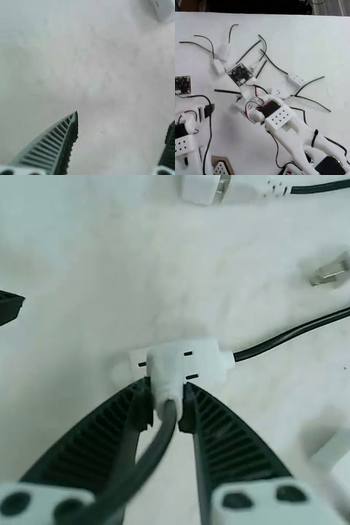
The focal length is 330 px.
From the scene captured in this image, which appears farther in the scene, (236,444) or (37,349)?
(37,349)

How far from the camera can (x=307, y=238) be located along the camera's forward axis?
197mm

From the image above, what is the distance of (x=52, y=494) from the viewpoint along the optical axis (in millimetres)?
74

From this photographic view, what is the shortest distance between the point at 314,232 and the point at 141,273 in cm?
10.7

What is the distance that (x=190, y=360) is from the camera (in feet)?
0.581

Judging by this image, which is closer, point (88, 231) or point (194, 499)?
point (194, 499)

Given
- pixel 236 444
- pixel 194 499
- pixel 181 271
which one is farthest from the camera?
pixel 181 271

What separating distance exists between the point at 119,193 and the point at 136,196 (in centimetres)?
1.1

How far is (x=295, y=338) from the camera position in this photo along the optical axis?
18.6 cm

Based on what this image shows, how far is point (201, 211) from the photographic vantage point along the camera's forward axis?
20.0cm

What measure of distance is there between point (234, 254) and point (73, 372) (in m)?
0.116

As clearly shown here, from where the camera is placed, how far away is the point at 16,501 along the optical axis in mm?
74

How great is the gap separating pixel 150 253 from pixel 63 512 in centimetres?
15.5

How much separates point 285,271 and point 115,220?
10.6 cm

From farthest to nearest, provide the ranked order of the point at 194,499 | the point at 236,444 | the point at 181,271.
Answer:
the point at 181,271 > the point at 194,499 > the point at 236,444

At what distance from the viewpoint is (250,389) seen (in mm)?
182

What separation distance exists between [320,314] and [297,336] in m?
0.019

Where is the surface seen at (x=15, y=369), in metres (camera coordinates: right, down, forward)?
(-0.088, 0.011, 0.186)

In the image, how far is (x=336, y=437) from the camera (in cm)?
17.2

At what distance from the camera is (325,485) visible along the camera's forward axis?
174mm

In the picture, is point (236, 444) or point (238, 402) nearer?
point (236, 444)

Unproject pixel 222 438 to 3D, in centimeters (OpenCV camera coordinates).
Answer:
(1.5, 2.7, 10.0)

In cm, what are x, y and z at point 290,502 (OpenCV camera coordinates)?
(2.6, 3.5, 7.5)
